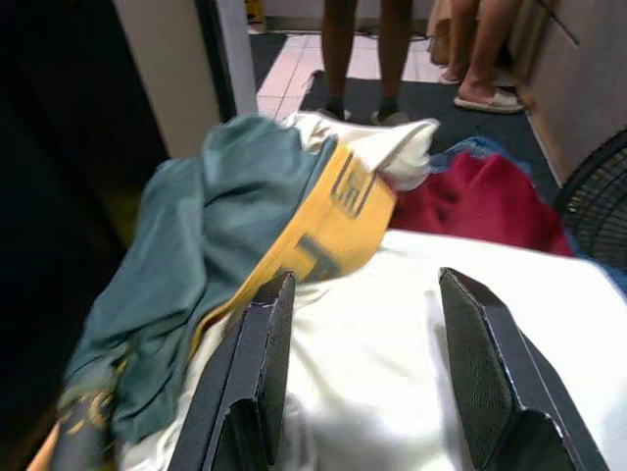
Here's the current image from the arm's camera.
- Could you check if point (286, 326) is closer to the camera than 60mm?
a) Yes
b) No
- b
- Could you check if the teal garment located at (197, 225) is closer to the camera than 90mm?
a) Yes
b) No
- b
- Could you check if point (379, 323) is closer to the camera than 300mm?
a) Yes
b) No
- a
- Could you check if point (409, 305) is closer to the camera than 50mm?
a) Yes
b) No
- b
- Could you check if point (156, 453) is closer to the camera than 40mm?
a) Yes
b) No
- b
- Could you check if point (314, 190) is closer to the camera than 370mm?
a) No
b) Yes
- b
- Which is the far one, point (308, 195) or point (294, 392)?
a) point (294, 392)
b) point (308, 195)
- b
